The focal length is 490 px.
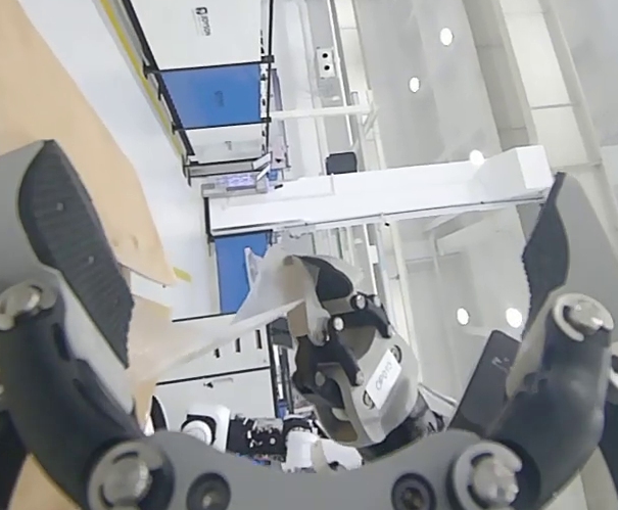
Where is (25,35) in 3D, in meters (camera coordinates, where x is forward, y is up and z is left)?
(0.216, 0.104, 0.137)

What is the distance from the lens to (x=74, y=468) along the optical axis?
0.072 m

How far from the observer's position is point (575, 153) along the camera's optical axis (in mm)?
4383

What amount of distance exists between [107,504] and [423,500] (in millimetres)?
38

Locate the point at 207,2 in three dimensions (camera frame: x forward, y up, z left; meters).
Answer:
(3.114, 1.732, 0.703)

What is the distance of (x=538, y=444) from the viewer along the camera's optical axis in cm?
7.0

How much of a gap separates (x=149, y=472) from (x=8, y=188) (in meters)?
0.060

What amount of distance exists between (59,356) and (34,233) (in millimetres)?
25

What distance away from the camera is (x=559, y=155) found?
14.356ft

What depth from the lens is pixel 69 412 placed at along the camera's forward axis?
75 millimetres

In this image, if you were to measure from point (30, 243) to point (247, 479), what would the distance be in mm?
55

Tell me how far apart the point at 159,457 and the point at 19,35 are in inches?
8.86

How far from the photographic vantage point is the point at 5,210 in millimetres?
89

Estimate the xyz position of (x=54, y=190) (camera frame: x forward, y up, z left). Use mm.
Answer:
(101, 13, 53)

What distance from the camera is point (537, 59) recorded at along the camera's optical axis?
14.113 ft

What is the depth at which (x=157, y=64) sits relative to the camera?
3794mm

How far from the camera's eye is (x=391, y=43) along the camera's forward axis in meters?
5.939
